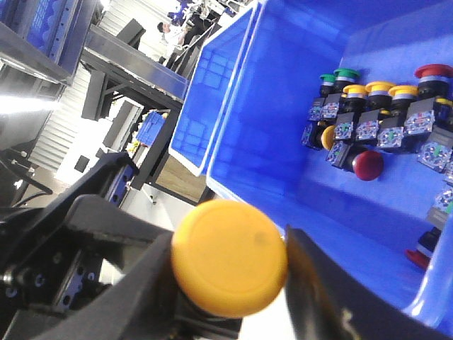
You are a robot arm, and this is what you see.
Side to side, the width of the yellow button at pixel <230, 261> is about 37 mm.
Comparing how far the yellow button at pixel <230, 261> and the blue crate at pixel <222, 53> are from the camera, the nearer is the yellow button.
